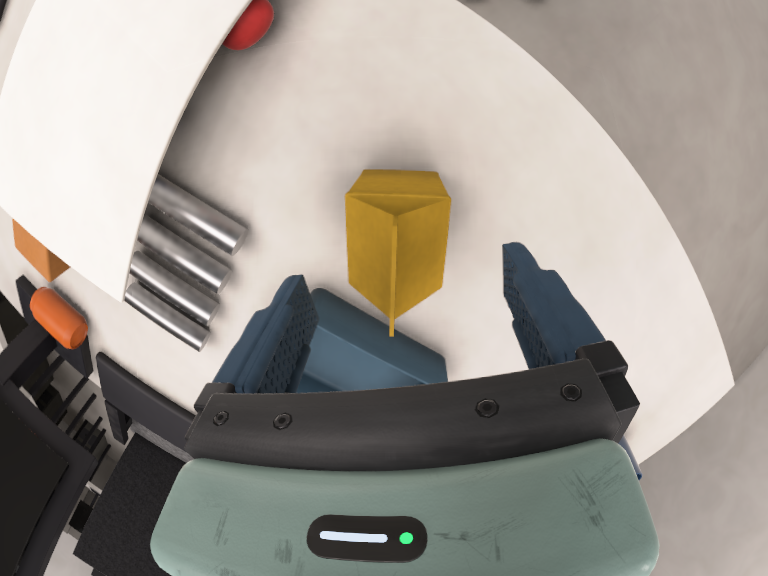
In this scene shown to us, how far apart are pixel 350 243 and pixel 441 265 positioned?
0.182 ft

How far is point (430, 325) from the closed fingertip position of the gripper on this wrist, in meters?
0.17

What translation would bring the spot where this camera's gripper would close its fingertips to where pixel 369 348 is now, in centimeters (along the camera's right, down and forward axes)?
(-2.2, 5.4, 11.8)

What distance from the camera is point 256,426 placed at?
0.208 feet

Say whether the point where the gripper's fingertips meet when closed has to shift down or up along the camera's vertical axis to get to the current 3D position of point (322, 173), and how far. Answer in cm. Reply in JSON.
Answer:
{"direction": "up", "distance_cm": 9.1}

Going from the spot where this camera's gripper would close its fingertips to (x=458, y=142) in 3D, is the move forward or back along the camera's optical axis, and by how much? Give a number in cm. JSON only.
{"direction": "forward", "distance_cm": 7.2}

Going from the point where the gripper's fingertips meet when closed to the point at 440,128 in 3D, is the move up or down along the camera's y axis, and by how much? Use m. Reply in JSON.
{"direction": "up", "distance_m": 0.119}

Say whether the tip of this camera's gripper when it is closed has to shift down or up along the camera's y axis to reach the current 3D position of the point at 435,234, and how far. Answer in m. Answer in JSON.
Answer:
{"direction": "up", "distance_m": 0.027}

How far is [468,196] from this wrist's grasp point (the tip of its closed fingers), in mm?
132

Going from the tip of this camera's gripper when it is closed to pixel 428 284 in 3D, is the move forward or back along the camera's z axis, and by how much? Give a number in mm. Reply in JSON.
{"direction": "forward", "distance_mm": 32}

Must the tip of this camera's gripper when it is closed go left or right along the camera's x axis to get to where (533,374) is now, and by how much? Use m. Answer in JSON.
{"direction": "right", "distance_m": 0.022}

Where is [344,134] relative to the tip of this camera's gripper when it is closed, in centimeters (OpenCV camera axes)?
(-4.0, -11.7, 7.5)

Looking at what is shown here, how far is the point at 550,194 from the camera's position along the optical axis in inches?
9.39

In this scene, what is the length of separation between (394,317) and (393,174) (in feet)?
0.38

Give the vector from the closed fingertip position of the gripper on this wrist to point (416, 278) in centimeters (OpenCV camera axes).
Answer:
(0.8, -0.3, 1.9)

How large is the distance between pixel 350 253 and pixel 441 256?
0.05 m

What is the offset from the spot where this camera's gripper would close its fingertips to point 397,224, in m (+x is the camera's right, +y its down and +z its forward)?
(-0.004, -0.024, -0.022)

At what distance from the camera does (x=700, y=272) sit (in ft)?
3.29

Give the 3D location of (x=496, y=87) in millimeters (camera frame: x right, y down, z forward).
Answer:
(85, -151, 199)

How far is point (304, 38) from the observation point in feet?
0.61
